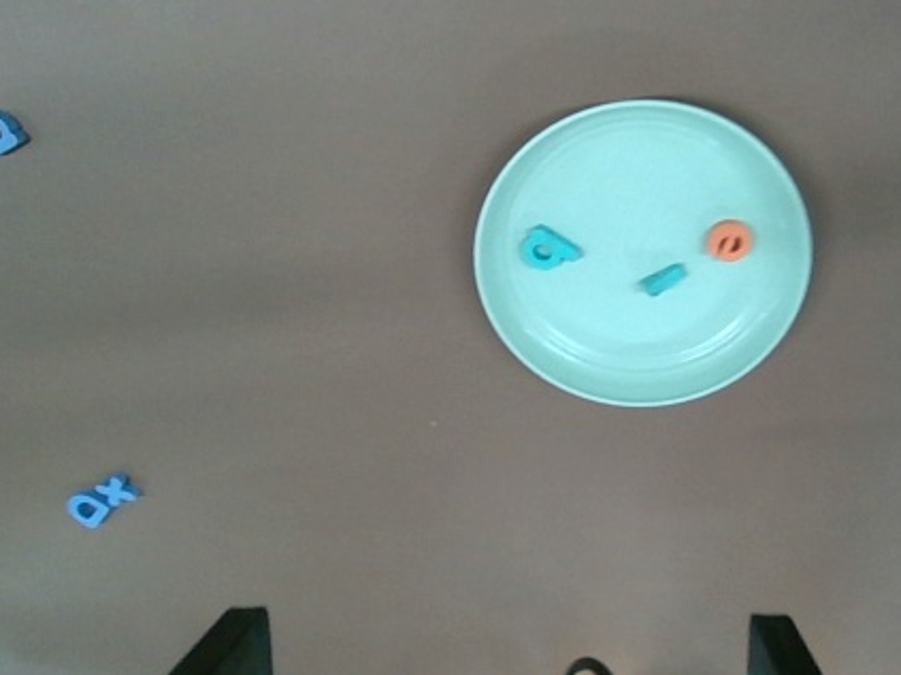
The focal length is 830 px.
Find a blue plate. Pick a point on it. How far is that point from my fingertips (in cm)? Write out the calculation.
Where the fingertips would meet: pixel (517, 633), depth ≈ 16.4 cm
Blue plate: pixel (601, 286), depth ≈ 52.2 cm
Forward = object depth - fingertip depth = 52.2 - 16.4 = 35.8 cm
Right of the fingertips ≈ 3.0 cm
Down from the fingertips ≈ -8.9 cm
Distance = sqrt(forward^2 + right^2 + down^2) = sqrt(35.8^2 + 3.0^2 + (-8.9)^2) = 37.0 cm
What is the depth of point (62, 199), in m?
0.524
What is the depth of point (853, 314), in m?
0.523
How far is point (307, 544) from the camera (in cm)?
65.7
